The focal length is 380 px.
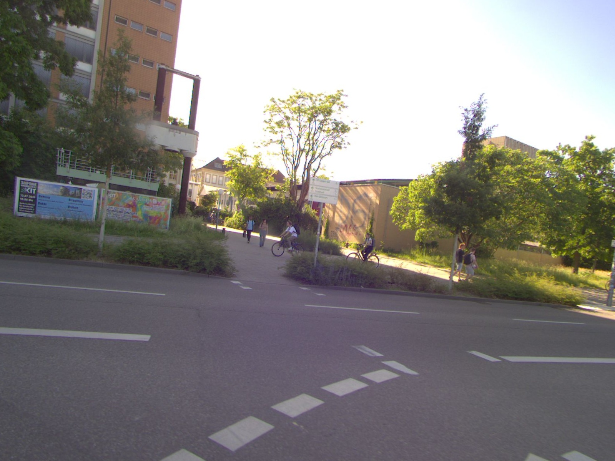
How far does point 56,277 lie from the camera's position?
8156 millimetres

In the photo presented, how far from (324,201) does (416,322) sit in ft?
17.7

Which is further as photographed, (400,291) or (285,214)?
(285,214)

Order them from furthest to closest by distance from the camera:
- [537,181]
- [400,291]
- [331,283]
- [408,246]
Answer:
[408,246] → [537,181] → [400,291] → [331,283]

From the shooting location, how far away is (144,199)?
65.7 feet

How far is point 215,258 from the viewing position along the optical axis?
11316 mm

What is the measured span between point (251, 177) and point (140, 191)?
1111 inches

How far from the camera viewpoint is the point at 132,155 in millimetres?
10483

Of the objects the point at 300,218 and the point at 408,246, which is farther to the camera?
the point at 300,218

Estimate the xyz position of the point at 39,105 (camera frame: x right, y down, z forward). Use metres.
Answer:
(-16.99, -7.61, 24.39)

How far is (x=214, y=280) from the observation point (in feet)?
35.0

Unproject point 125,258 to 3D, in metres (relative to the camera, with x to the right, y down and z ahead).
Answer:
(-5.06, 0.76, 10.59)

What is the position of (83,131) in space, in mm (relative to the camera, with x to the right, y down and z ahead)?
(-6425, -2726, 11036)

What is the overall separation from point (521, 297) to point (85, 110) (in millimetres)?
16144

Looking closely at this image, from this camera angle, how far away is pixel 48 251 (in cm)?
1020

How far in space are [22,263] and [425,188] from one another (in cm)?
2051

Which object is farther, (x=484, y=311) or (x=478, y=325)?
(x=484, y=311)

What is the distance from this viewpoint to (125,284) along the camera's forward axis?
27.2ft

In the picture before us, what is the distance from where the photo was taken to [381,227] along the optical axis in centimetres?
3285

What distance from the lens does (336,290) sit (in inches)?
471

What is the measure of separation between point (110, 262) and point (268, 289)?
4.48 m

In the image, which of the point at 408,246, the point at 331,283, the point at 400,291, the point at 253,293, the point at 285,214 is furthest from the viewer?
the point at 285,214

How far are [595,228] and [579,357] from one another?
94.6 feet
